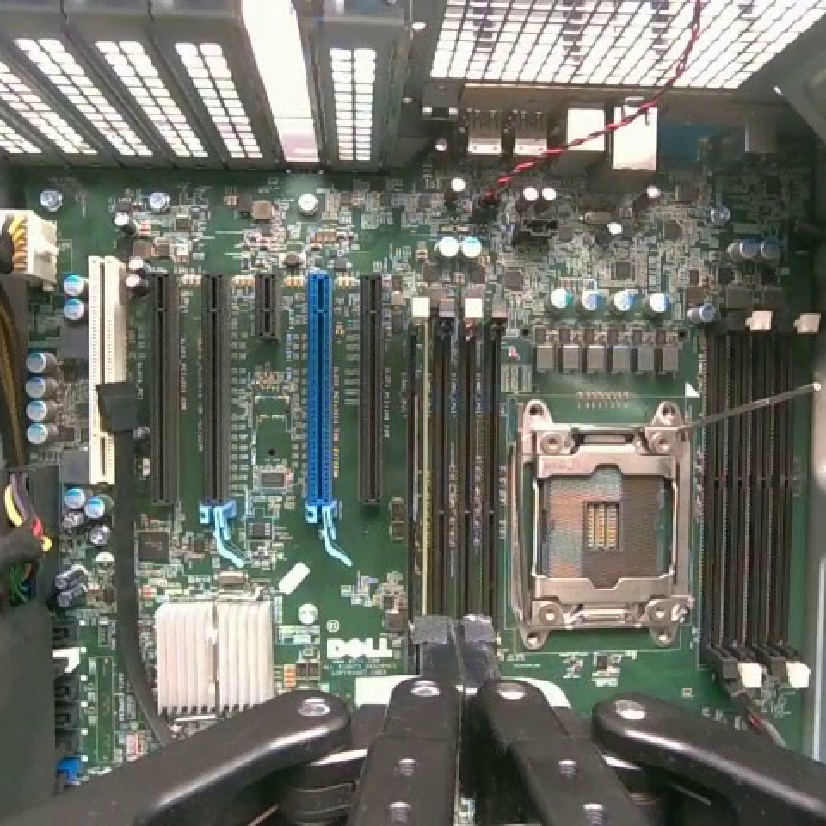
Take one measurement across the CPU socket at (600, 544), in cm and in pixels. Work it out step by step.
Actual span ≈ 8.3 cm
Opposite edges: (600, 425), (600, 627)
Span in pixels = 627 - 425 = 202 px
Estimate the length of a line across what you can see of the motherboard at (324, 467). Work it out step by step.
Actual span ≈ 30.8 cm
Opposite edges: (61, 472), (806, 458)
Span in pixels = √((806 - 61)² + (472 - 458)²) = 745 px
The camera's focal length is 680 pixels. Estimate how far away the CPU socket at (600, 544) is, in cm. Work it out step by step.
Distance from the camera = focal length × actual span / span in pixels = 680 × 8.3 / 202 = 27.9 cm
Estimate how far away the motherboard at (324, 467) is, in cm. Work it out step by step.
Distance from the camera = focal length × actual span / span in pixels = 680 × 30.8 / 745 = 28.1 cm
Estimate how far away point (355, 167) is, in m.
0.268
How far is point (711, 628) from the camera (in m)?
0.284
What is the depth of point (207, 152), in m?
0.252
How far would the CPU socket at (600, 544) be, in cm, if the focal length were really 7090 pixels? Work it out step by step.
Distance from the camera = focal length × actual span / span in pixels = 7090 × 8.3 / 202 = 291.3 cm
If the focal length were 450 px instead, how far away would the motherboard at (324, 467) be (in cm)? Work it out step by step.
Distance from the camera = focal length × actual span / span in pixels = 450 × 30.8 / 745 = 18.6 cm
